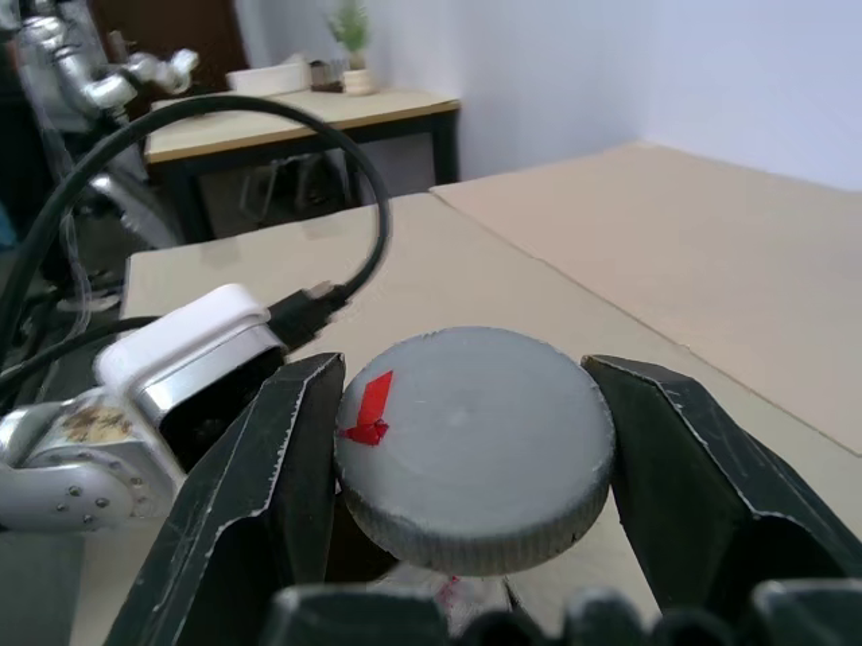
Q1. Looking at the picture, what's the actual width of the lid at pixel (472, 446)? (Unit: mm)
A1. approx. 44 mm

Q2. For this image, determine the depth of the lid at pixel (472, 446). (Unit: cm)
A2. approx. 8.3 cm

